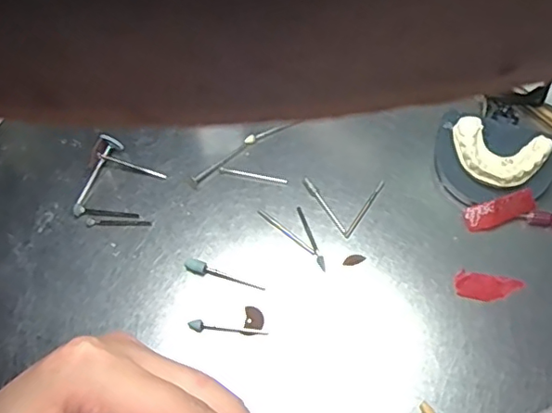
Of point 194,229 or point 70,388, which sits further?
point 194,229

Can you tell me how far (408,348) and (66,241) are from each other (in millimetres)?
208

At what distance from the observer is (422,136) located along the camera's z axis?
36.4cm

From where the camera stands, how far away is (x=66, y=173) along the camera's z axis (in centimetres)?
35.7

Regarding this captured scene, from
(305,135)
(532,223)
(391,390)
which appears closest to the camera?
(391,390)

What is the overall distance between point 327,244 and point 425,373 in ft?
0.293

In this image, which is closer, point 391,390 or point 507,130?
point 391,390

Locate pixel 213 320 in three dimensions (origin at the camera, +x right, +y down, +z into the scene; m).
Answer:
(-0.035, 0.064, 0.312)

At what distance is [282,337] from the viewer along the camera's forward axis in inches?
12.16

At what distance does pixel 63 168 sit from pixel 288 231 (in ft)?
0.488

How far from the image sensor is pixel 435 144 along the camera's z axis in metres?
0.360

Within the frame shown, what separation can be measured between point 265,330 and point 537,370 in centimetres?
14.6

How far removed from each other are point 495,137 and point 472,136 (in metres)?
0.022

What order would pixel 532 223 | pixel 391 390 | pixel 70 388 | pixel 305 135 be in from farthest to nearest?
pixel 305 135 → pixel 532 223 → pixel 391 390 → pixel 70 388

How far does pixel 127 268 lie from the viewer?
0.329 m

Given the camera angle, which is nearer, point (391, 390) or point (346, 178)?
point (391, 390)

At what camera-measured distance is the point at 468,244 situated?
0.328 m

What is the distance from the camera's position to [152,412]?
0.570 feet

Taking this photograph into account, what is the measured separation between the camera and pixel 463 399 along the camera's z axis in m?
0.291

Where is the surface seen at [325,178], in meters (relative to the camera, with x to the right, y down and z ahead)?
(0.031, -0.017, 0.353)

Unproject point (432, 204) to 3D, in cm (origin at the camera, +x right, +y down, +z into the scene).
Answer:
(9.4, -0.1, 34.0)

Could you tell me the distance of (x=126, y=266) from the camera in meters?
0.330

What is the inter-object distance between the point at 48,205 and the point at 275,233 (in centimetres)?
14.1
